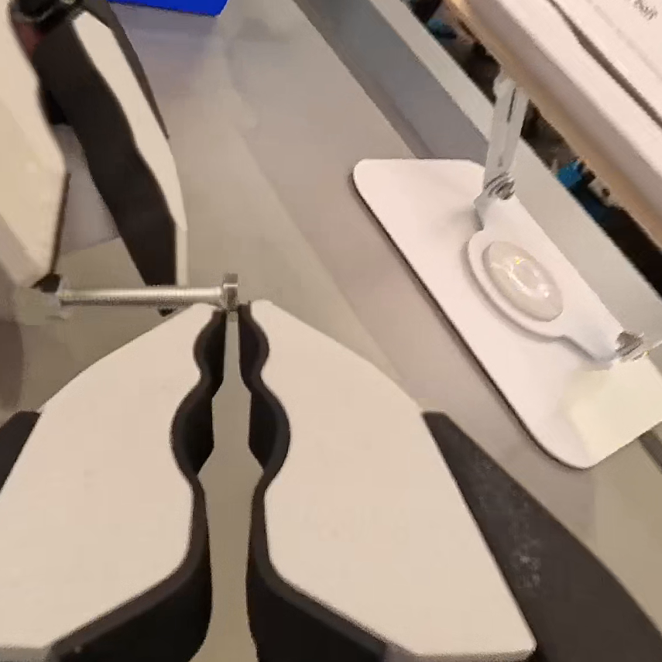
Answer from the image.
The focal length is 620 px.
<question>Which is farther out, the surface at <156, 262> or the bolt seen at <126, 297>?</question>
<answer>The surface at <156, 262> is the farther one.</answer>
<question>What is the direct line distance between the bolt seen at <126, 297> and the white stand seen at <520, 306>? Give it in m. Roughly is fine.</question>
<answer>Around 0.31 m.</answer>
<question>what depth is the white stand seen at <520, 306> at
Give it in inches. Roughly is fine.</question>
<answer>Looks like 16 in.</answer>
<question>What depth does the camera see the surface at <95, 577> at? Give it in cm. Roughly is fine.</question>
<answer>The depth is 7 cm.</answer>
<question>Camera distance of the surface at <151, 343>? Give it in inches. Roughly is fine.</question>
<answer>It's 4 in away.</answer>
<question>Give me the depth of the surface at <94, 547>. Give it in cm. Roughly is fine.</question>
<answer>I'd say 7 cm.</answer>
